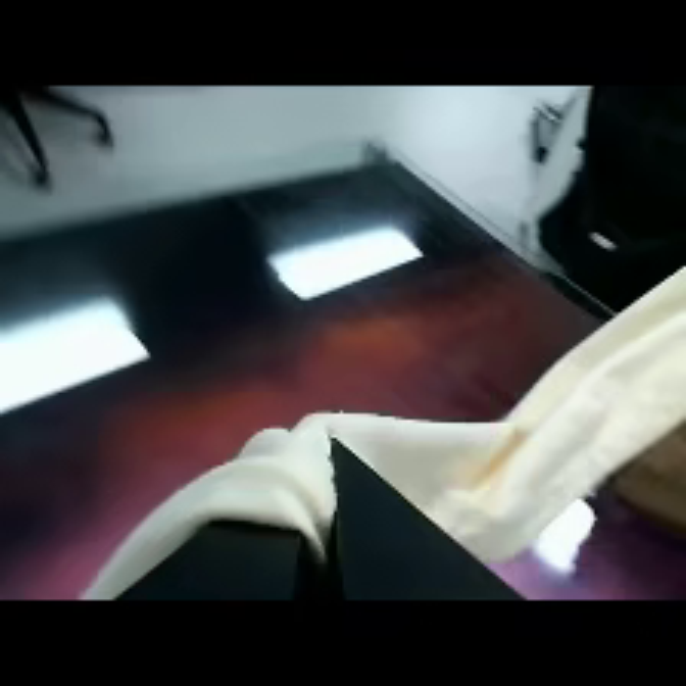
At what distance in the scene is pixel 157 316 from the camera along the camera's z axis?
0.98m

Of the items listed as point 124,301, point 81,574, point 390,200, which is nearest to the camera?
point 81,574

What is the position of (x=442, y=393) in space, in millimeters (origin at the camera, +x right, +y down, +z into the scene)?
(167, 53, 1004)

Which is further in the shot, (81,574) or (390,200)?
(390,200)

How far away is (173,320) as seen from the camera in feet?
3.23

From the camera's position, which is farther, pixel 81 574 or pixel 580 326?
pixel 580 326

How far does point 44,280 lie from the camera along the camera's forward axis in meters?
0.98

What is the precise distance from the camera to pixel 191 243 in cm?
112.3

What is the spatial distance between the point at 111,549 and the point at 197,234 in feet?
1.87

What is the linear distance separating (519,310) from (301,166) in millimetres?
490

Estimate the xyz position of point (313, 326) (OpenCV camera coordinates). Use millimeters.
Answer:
(-8, -41, 1046)

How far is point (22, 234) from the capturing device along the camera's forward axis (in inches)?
40.98

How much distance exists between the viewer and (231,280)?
1079mm

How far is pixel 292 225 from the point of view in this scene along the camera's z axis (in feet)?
4.04

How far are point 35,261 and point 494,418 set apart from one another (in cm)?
66.0

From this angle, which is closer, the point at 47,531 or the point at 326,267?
the point at 47,531

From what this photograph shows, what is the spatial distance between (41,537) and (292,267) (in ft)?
1.89

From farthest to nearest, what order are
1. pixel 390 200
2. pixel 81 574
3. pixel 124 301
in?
pixel 390 200, pixel 124 301, pixel 81 574

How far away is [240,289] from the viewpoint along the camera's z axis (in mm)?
1068

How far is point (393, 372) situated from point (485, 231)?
48.9 cm

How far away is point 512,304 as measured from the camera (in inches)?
47.72

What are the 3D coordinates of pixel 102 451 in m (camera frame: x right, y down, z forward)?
(-0.236, 0.106, 0.801)

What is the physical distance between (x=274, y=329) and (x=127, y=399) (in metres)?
0.24
